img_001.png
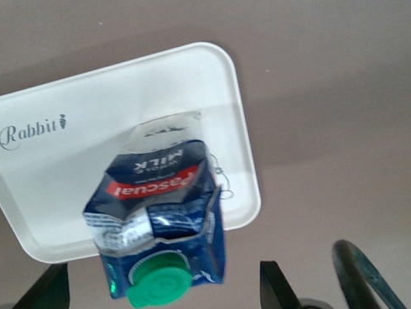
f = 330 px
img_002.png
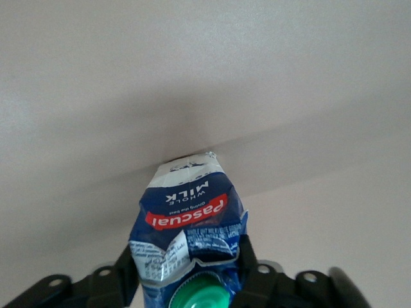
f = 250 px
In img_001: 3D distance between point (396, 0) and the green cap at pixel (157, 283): 32.9 cm.
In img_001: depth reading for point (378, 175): 38.2 cm.
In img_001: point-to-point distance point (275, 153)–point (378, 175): 12.2 cm.
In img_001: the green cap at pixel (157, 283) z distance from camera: 16.3 cm.
